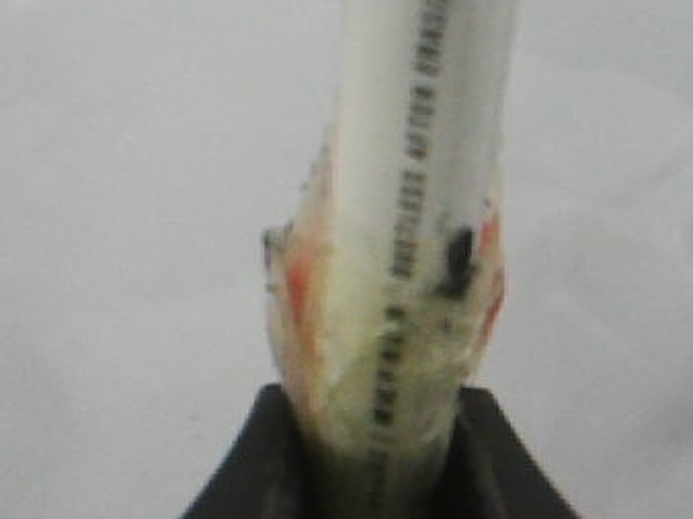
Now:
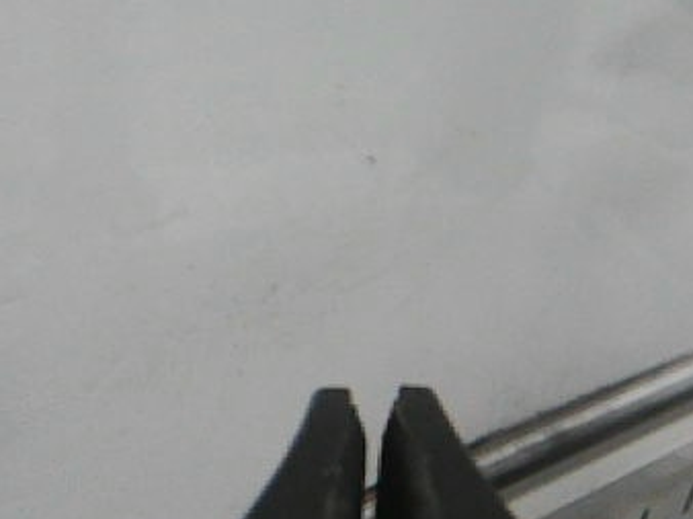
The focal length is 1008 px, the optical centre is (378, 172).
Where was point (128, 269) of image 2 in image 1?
out of view
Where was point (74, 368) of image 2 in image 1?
out of view
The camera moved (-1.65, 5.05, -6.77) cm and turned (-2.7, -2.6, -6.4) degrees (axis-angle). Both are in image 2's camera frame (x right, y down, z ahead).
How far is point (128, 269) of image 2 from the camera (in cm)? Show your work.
Same point in image 1: out of view, so can't triangulate
Estimated depth ≈ 25.4 cm
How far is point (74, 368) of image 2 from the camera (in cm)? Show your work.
Same point in image 1: out of view, so can't triangulate
Estimated depth ≈ 25.8 cm
